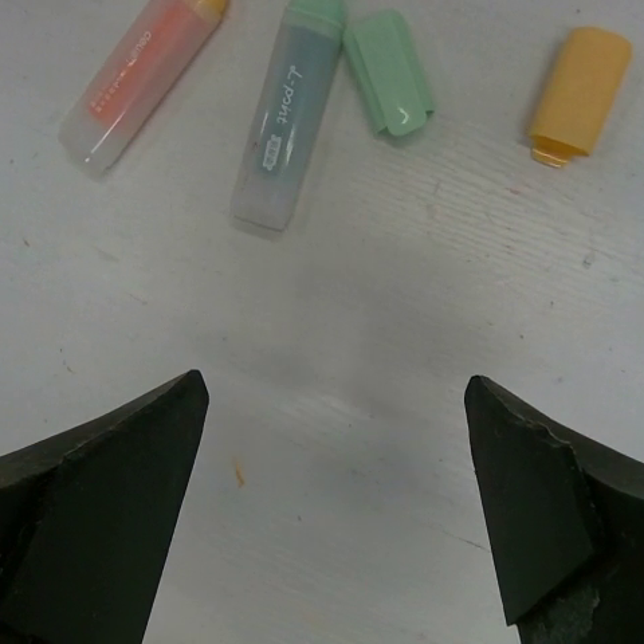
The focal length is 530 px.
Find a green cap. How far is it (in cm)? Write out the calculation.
Pixel: (379, 43)
Opposite edges: (358, 84), (421, 63)
Size in pixels = sqrt((421 - 358)^2 + (84 - 63)^2) = 66 px
Physical size ≈ 2.4 cm
Distance = focal length * physical size / size in pixels = 530 * 2.4 / 66 = 19.3 cm
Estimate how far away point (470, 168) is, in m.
0.204
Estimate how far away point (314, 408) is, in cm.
22.5
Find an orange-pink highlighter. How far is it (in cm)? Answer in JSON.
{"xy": [171, 30], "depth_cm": 19.4}
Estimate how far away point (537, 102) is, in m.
0.198
